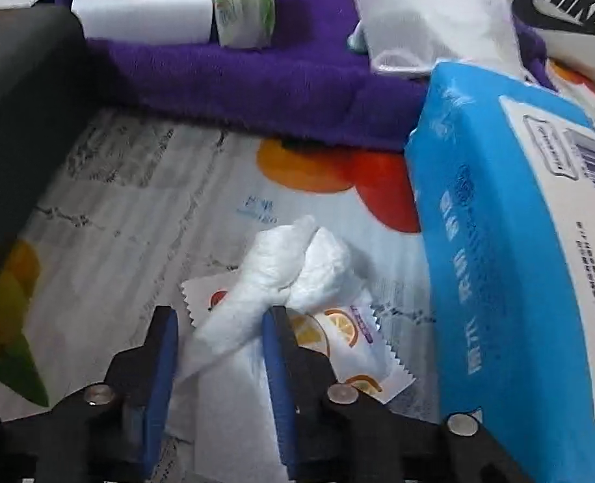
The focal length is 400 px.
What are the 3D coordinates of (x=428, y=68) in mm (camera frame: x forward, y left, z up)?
(161, -62, 75)

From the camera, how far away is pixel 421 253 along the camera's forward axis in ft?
0.53

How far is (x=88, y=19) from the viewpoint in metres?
0.17

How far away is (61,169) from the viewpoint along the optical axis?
0.15 meters

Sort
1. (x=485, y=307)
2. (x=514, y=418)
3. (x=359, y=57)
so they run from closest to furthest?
(x=514, y=418) → (x=485, y=307) → (x=359, y=57)

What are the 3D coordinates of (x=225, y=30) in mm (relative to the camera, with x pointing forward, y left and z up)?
(197, 36, 117)

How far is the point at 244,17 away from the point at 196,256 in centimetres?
13.7

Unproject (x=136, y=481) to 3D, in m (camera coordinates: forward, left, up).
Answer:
(0.061, 0.028, -0.046)

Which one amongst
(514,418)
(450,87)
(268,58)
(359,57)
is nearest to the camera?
(514,418)

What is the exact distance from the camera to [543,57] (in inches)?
8.70

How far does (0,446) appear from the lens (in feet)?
0.17

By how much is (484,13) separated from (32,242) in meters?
0.24

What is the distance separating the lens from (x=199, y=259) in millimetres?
142

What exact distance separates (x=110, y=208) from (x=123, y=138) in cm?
4.1

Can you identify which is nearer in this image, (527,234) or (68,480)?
(68,480)

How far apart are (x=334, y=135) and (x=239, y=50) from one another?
0.09 metres

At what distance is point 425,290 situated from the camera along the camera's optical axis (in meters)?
0.15

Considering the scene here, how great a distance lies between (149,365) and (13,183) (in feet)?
0.29

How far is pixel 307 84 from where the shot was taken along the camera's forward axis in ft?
0.51

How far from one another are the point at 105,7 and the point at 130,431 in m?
0.21

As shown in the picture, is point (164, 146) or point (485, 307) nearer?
point (485, 307)

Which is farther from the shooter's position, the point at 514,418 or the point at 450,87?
the point at 450,87

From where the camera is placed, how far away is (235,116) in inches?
6.49
